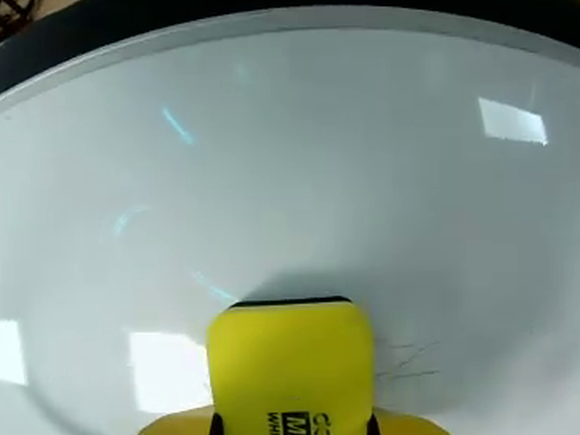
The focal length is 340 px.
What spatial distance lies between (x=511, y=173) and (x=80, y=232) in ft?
0.610

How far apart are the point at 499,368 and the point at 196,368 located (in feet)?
0.399

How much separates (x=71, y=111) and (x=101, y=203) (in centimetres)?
5.9

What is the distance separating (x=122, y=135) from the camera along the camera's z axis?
0.135m

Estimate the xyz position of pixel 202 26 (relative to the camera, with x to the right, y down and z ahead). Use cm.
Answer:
(-4.1, -9.4, 14.1)

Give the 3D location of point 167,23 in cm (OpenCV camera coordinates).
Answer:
(-6.2, -10.3, 14.6)

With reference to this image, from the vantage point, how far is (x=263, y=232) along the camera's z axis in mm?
122

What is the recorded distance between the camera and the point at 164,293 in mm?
122

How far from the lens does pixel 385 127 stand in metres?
0.125

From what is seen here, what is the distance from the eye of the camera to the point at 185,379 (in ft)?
0.382

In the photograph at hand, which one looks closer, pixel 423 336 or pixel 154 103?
pixel 423 336

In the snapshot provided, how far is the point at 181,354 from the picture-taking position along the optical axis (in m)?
0.118

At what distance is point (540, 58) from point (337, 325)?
16.8cm

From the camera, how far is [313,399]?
84 millimetres

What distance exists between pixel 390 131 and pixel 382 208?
3.1 cm

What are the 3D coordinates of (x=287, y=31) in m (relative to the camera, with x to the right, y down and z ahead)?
(-0.001, -0.085, 0.136)

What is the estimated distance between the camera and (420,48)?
0.129 m

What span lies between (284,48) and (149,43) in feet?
0.222

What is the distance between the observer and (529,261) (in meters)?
0.112

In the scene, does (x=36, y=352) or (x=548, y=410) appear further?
(x=36, y=352)
